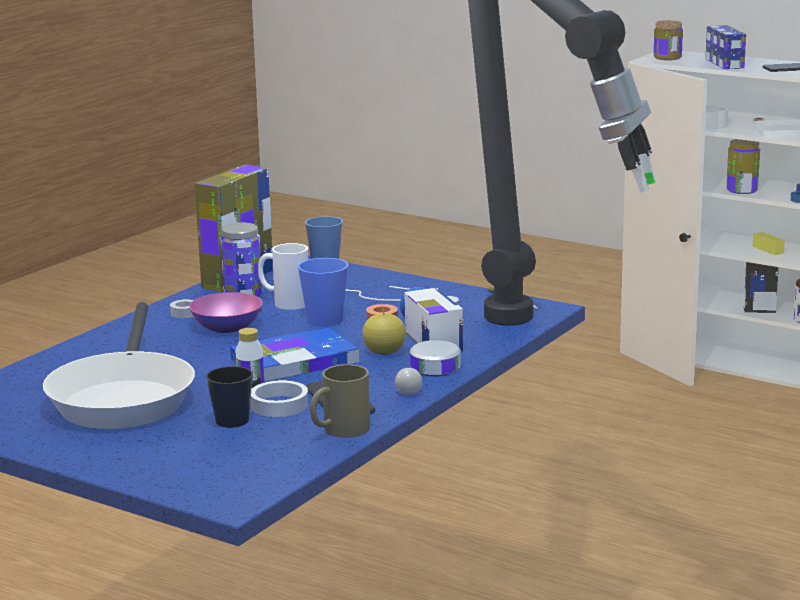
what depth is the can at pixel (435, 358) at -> 261 cm
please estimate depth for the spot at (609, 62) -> 255 cm
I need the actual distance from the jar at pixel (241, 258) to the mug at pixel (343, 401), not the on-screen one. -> 67 cm
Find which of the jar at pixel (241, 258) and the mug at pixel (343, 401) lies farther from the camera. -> The jar
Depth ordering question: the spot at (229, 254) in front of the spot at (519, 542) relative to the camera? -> Yes
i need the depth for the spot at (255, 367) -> 255 cm
